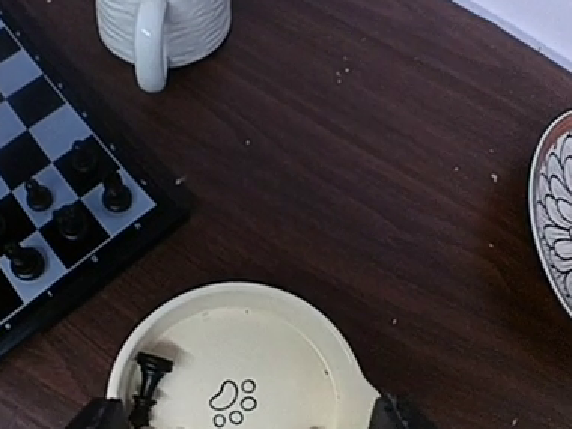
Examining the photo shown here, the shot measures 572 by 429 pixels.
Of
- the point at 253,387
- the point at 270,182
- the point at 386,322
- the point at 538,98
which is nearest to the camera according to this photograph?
the point at 253,387

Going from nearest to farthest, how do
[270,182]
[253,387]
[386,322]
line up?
[253,387], [386,322], [270,182]

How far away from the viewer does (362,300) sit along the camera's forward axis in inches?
12.07

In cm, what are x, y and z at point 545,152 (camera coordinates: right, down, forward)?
(18.8, -4.0, 33.5)

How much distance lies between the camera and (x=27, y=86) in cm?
30.7

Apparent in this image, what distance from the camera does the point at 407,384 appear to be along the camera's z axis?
0.290 meters

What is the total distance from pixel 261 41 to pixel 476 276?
23.2 centimetres

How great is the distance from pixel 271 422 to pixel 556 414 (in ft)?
0.632

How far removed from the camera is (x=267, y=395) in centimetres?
26.7

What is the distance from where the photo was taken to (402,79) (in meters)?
0.381

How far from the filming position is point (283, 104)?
0.353m

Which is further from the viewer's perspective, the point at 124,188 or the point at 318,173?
the point at 318,173

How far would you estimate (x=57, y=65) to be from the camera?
32.0 cm

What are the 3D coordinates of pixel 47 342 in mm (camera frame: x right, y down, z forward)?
(-134, 76, 264)

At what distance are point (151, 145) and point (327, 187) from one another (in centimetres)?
11.8

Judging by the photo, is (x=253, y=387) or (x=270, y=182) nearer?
(x=253, y=387)

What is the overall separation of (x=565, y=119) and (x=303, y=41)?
0.213 meters

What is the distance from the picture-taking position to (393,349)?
0.977 ft

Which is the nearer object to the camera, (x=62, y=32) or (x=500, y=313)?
(x=500, y=313)

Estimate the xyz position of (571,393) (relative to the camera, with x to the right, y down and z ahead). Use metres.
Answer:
(0.197, 0.127, 0.303)

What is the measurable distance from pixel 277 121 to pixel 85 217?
14.7 centimetres

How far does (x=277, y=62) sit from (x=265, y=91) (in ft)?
0.094

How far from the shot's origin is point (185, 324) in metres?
0.271
